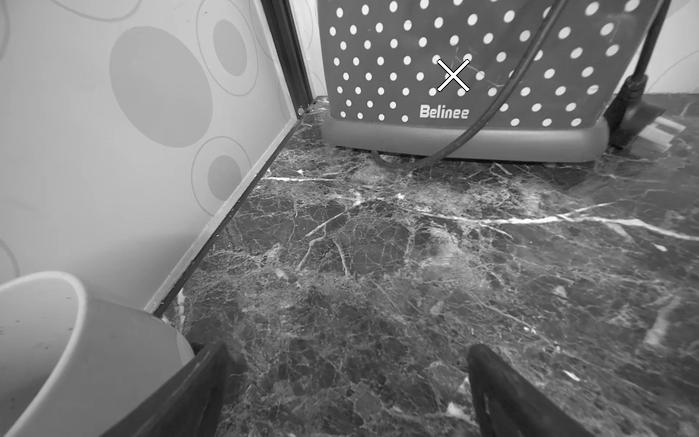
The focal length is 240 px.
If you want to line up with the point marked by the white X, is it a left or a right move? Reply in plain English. Going by the photo, right.
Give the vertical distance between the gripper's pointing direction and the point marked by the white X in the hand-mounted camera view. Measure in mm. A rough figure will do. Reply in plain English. A correction of 95 mm up.
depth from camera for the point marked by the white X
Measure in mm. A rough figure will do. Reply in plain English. That's 207 mm.
